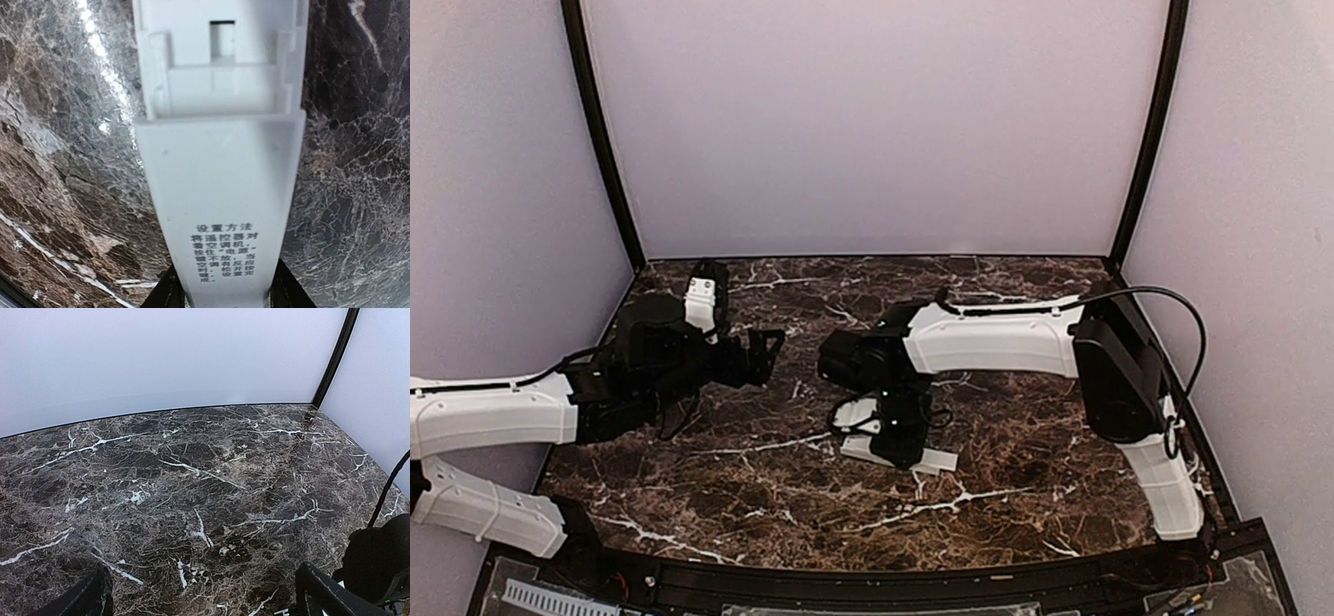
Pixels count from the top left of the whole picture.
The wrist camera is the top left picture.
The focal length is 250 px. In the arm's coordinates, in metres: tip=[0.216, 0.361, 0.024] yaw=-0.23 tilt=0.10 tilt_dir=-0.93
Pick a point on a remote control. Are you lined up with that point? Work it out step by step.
Remote control: at (218, 185)
Going straight down, the gripper lands at: (227, 270)
Gap right in the picture ≈ -0.003 m
Gap up in the picture ≈ 0.062 m
Picture right, in the arm's axes = (cos(yaw), sin(yaw)) = (cos(-0.23), sin(-0.23)) = (0.974, -0.228)
Picture up, in the arm's axes = (-sin(yaw), cos(yaw)) = (0.228, 0.974)
Move = gap right · picture right + gap up · picture up = -0.003 · (0.974, -0.228) + 0.062 · (0.228, 0.974) = (0.011, 0.061) m
Target = tip + move = (0.216, 0.361) + (0.011, 0.061) = (0.227, 0.422) m
Length of the move = √(0.011² + 0.061²) = 0.062 m
Lined up (within 0.02 m)? 0.062 ≥ 0.02, so no
